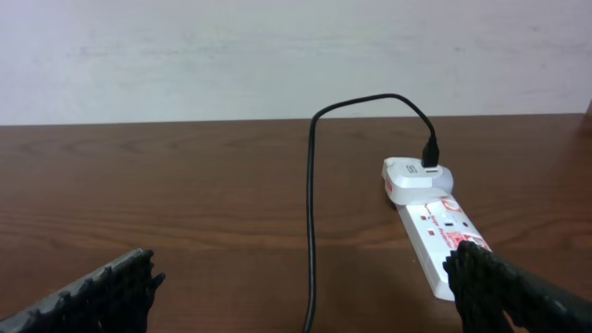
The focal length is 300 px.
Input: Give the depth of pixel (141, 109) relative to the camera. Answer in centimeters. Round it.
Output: 61cm
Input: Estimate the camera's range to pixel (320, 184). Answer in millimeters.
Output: 419mm
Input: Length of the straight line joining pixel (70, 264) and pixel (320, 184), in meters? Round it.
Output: 0.30m
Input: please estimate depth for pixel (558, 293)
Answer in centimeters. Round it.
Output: 6cm
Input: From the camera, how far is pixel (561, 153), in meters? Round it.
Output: 0.47m
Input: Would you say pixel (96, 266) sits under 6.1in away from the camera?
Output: no
